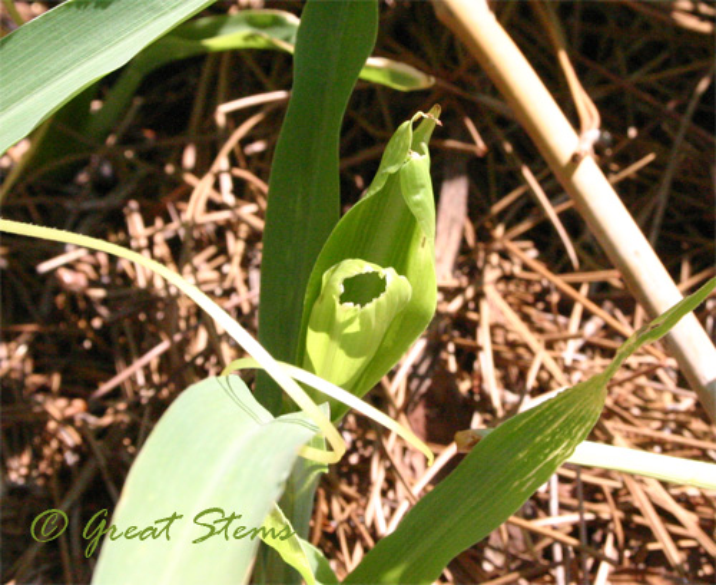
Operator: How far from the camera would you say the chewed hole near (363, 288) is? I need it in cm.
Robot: 45.8 cm
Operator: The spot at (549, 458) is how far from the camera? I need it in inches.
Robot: 16.7 in
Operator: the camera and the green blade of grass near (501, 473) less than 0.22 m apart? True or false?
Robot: false
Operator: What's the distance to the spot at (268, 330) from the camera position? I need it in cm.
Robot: 49.5 cm
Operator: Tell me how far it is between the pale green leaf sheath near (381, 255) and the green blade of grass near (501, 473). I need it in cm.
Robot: 10.1 cm
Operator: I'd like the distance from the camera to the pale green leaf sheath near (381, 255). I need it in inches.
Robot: 18.0 in
